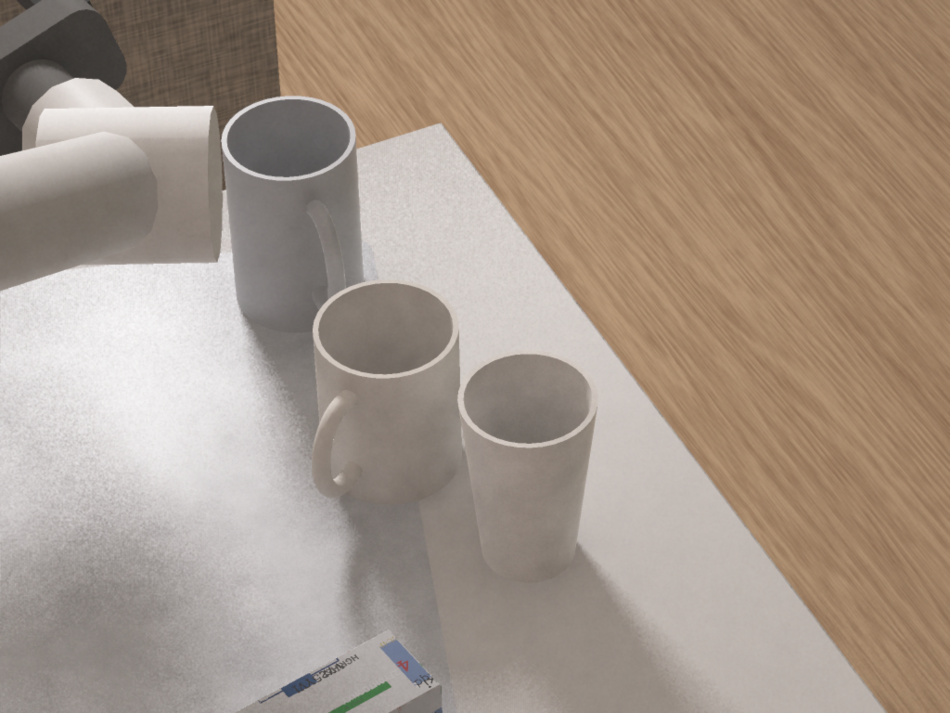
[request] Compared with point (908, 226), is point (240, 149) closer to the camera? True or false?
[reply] true
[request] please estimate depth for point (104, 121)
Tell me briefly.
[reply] 4.8 feet from the camera.
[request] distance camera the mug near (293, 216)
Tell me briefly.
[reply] 5.4 feet or so.
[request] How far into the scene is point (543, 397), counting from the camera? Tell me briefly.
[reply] About 5.0 feet.
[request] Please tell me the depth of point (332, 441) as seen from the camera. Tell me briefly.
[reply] 5.0 feet, roughly.
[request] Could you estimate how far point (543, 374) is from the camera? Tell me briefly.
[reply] Around 5.0 feet.
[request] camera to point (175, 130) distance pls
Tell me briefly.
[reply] Maybe 4.8 feet.
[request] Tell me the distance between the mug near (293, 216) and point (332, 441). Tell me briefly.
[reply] Just about 0.5 feet.
